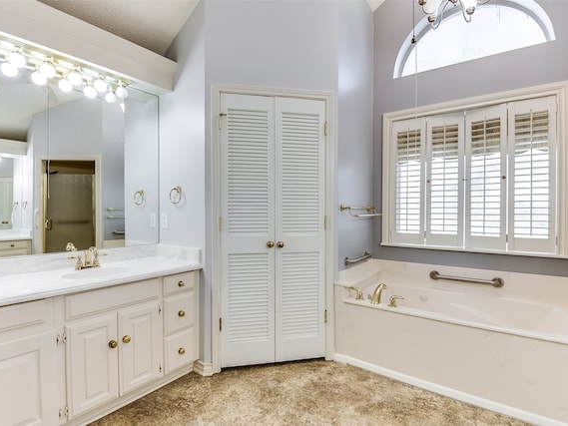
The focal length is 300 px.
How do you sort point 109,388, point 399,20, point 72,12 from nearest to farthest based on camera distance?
1. point 109,388
2. point 72,12
3. point 399,20

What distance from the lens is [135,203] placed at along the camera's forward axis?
98.5 inches

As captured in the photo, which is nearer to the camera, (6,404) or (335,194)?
(6,404)

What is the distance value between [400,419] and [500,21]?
3359 millimetres

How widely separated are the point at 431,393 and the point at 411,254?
1.31 meters

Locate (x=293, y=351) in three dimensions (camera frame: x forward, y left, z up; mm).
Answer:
(2360, -79, -1108)

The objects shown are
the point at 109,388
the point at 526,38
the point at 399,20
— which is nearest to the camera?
the point at 109,388

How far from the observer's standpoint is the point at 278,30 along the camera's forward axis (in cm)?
232

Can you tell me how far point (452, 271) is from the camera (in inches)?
110

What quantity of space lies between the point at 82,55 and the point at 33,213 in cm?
111

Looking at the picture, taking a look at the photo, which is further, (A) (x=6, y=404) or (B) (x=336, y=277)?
(B) (x=336, y=277)

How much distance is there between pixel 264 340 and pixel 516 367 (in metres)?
1.64

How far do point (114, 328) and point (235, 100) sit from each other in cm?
174

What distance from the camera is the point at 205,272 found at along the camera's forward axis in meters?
2.24

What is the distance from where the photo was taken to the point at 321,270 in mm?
2418

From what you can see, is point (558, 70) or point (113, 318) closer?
point (113, 318)

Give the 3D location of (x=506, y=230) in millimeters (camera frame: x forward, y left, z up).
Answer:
(2539, -1905, -154)

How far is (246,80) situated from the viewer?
7.42 ft

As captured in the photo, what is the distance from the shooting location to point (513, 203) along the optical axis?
8.18 ft

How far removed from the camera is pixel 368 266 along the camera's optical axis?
10.0 ft

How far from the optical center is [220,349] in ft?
7.33

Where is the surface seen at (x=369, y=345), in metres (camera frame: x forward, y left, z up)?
(2.29, -0.66, -1.03)

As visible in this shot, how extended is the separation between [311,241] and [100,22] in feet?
7.81
